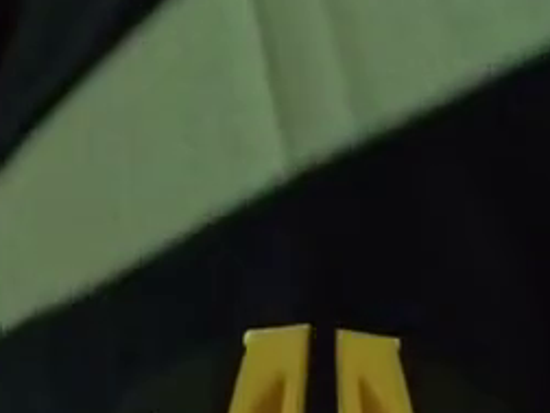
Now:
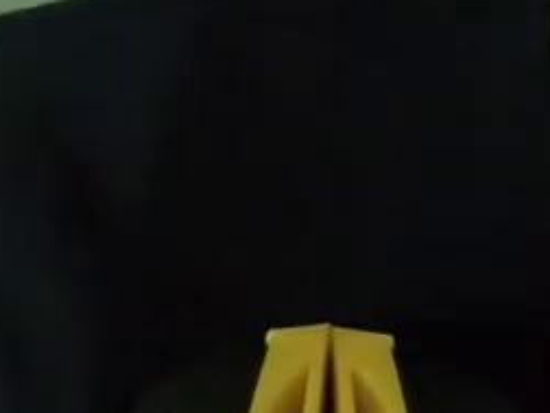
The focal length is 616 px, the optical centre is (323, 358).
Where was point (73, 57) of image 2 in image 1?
out of view
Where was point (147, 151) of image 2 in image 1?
out of view
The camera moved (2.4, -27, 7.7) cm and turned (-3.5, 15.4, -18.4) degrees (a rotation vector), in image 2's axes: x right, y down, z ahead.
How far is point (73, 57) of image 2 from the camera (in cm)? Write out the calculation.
Match in image 1: out of view, so can't triangulate
Depth by eye: about 23.9 cm
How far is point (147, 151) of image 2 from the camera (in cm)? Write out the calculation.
Match in image 1: out of view, so can't triangulate
Depth by eye: about 23.3 cm
